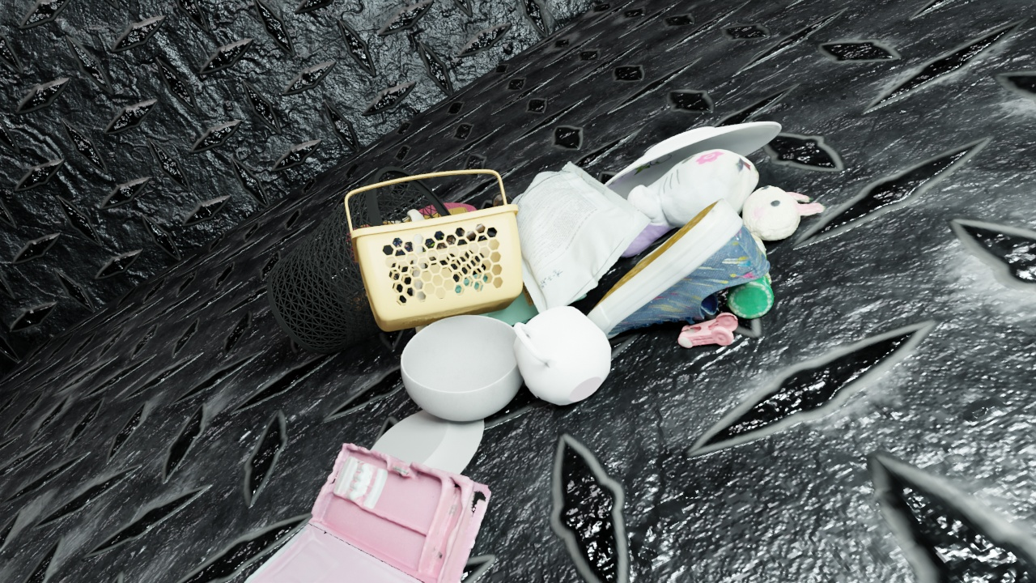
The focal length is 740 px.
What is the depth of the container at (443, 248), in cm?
85.0
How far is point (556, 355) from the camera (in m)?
0.668
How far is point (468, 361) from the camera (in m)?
0.773
